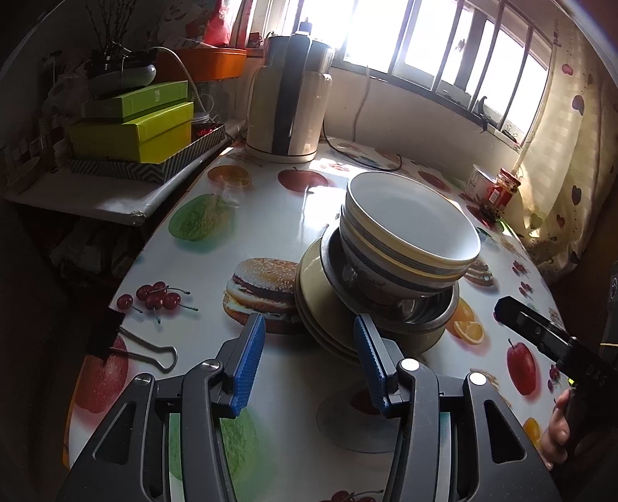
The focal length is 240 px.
camera-to-point at [358, 434] distance (m)	0.142
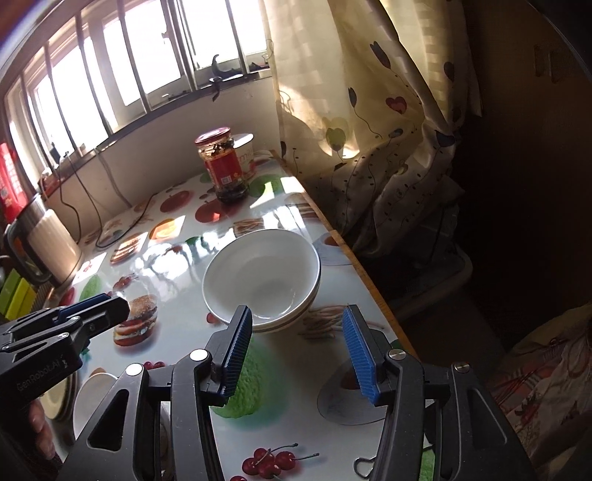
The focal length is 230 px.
camera-to-point at [296, 413] distance (m)	0.159
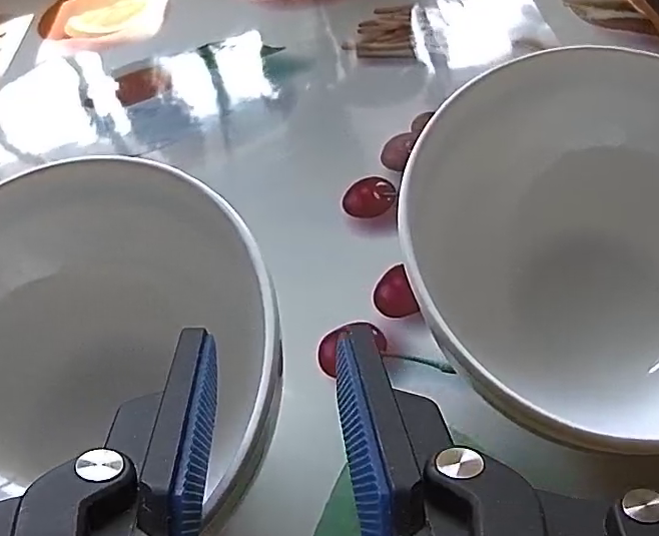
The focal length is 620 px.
camera-to-point at [239, 323] distance (m)	0.133
